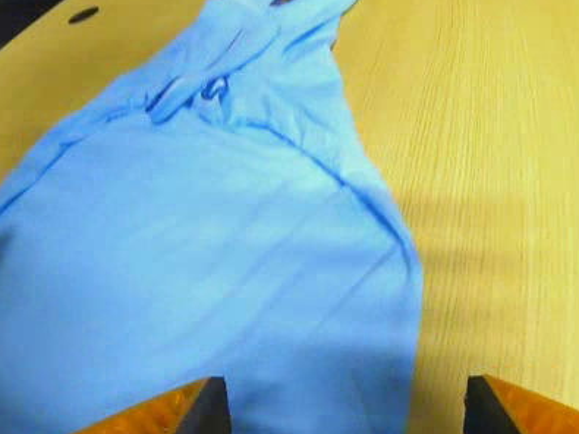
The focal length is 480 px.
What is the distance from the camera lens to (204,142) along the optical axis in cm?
34.9

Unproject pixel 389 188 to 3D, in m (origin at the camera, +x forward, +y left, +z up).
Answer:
(0.282, -0.061, 0.020)

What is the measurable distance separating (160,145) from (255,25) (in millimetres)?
193

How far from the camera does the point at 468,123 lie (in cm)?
30.5

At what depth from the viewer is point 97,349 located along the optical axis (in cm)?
24.7

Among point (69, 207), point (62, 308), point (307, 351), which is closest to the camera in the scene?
point (307, 351)

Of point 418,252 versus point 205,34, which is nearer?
point 418,252

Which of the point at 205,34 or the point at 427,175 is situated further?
the point at 205,34

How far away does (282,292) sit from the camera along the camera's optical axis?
0.250 metres

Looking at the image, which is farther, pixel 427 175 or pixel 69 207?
pixel 69 207

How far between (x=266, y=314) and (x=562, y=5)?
0.468m

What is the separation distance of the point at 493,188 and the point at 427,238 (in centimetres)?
5.8

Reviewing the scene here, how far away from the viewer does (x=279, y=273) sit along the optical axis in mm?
260

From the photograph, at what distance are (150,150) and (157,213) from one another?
2.97 inches

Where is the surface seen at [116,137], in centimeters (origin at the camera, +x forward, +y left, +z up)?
(37.7, 14.9, 7.4)

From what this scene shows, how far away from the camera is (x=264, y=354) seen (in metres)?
0.228

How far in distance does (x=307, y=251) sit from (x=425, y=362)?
9.7 cm

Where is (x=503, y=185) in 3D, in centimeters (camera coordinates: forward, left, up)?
(26.3, -12.9, 2.0)

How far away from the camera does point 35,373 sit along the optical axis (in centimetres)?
24.2

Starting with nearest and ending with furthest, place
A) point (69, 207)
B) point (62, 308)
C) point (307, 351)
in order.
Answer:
point (307, 351)
point (62, 308)
point (69, 207)

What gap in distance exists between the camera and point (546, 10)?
395 mm

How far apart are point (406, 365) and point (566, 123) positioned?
0.222 meters

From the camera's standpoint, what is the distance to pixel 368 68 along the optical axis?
0.375 m
